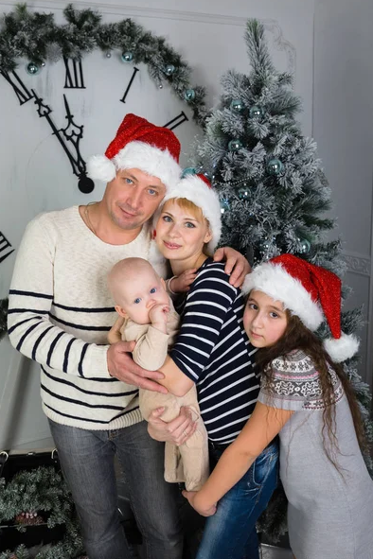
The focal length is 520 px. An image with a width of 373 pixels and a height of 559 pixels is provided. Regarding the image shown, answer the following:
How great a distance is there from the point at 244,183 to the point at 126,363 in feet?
2.58

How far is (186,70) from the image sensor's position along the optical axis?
255cm

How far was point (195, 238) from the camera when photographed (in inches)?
58.5

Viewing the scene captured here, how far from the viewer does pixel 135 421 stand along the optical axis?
164 centimetres

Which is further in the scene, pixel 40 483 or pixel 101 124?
pixel 101 124

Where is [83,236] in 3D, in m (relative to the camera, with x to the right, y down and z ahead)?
(-0.31, -0.13, 1.57)

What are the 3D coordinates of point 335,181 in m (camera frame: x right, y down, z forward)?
(0.85, -0.56, 2.94)

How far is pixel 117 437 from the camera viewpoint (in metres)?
1.65

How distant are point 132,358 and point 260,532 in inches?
45.6

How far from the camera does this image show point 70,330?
5.19ft

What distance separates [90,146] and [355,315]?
1.59 metres

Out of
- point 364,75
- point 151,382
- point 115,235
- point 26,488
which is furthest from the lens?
point 364,75

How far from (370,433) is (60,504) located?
4.28ft

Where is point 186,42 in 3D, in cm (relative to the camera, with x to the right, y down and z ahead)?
(0, -122, 265)

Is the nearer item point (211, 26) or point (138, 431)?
point (138, 431)

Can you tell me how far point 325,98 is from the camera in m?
2.88

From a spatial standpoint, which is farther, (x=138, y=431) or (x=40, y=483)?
(x=40, y=483)

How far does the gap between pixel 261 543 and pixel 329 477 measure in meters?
1.01

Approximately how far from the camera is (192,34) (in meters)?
2.66

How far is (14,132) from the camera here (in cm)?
256

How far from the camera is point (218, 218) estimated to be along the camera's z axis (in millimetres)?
1560

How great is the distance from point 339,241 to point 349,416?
0.69 metres

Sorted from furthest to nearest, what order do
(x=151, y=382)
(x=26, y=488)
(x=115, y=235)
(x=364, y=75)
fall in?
(x=364, y=75)
(x=26, y=488)
(x=115, y=235)
(x=151, y=382)
